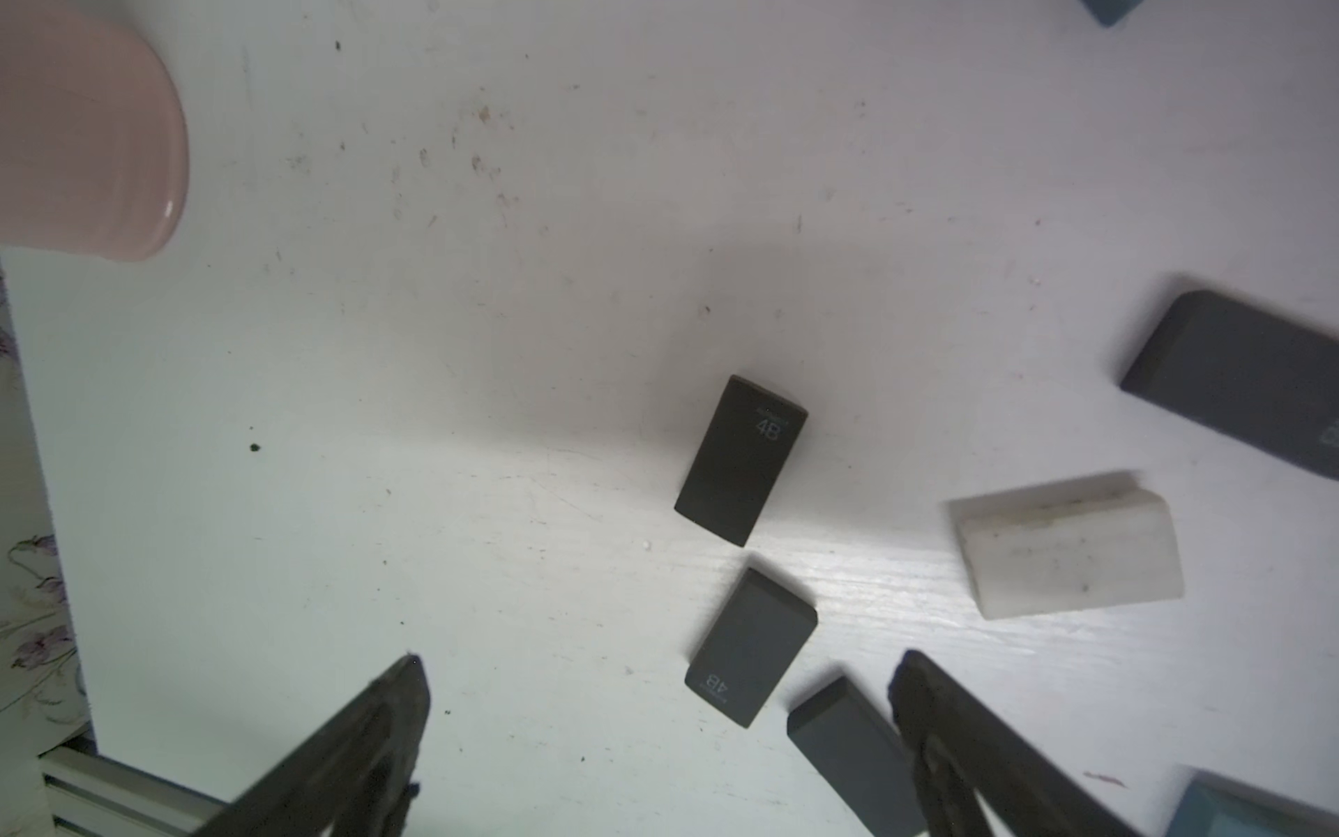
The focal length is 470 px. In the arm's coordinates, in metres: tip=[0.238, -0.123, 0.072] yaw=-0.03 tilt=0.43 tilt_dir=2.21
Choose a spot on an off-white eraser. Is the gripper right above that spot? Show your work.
Off-white eraser: at (1076, 556)
Where the gripper would land: (715, 547)
Offset right in the picture ≈ 0.095 m
Offset up in the picture ≈ 0.013 m
Picture right, in the arm's axes = (cos(yaw), sin(yaw)) = (cos(-0.03), sin(-0.03)) = (1.000, -0.030)
Picture up, in the arm's axes = (-sin(yaw), cos(yaw)) = (0.030, 1.000)
Move = offset right × picture right + offset up × picture up = 0.095 × (1.000, -0.030) + 0.013 × (0.030, 1.000) = (0.095, 0.010) m
Target = tip + move = (0.238, -0.123) + (0.095, 0.010) = (0.333, -0.113) m
Distance to move = √(0.095² + 0.010²) = 0.096 m
Lined up (within 0.02 m)? 0.096 ≥ 0.02, so no
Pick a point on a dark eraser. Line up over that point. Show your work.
Dark eraser: at (764, 626)
Where the gripper would land: (715, 547)
Offset right in the picture ≈ 0.018 m
Offset up in the picture ≈ -0.018 m
Picture right, in the arm's axes = (cos(yaw), sin(yaw)) = (cos(-0.03), sin(-0.03)) = (1.000, -0.030)
Picture up, in the arm's axes = (-sin(yaw), cos(yaw)) = (0.030, 1.000)
Move = offset right × picture right + offset up × picture up = 0.018 × (1.000, -0.030) + (-0.018) × (0.030, 1.000) = (0.017, -0.019) m
Target = tip + move = (0.238, -0.123) + (0.017, -0.019) = (0.255, -0.142) m
Distance to move = √(0.017² + (-0.019)²) = 0.025 m
Lined up to begin with (within 0.02 m)? 0.025 ≥ 0.02, so no
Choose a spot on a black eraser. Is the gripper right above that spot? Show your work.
Black eraser: at (839, 730)
Where the gripper would land: (715, 547)
Offset right in the picture ≈ 0.040 m
Offset up in the picture ≈ -0.048 m
Picture right, in the arm's axes = (cos(yaw), sin(yaw)) = (cos(-0.03), sin(-0.03)) = (1.000, -0.030)
Picture up, in the arm's axes = (-sin(yaw), cos(yaw)) = (0.030, 1.000)
Move = offset right × picture right + offset up × picture up = 0.040 × (1.000, -0.030) + (-0.048) × (0.030, 1.000) = (0.039, -0.049) m
Target = tip + move = (0.238, -0.123) + (0.039, -0.049) = (0.277, -0.172) m
Distance to move = √(0.039² + (-0.049)²) = 0.063 m
Lined up (within 0.02 m)? 0.063 ≥ 0.02, so no
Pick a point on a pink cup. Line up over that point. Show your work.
Pink cup: at (118, 216)
Where the gripper would land: (715, 547)
Offset right in the picture ≈ -0.237 m
Offset up in the picture ≈ 0.111 m
Picture right, in the arm's axes = (cos(yaw), sin(yaw)) = (cos(-0.03), sin(-0.03)) = (1.000, -0.030)
Picture up, in the arm's axes = (-sin(yaw), cos(yaw)) = (0.030, 1.000)
Move = offset right × picture right + offset up × picture up = -0.237 × (1.000, -0.030) + 0.111 × (0.030, 1.000) = (-0.234, 0.118) m
Target = tip + move = (0.238, -0.123) + (-0.234, 0.118) = (0.004, -0.005) m
Distance to move = √((-0.234)² + 0.118²) = 0.262 m
Lined up to begin with (within 0.02 m)? 0.262 ≥ 0.02, so no
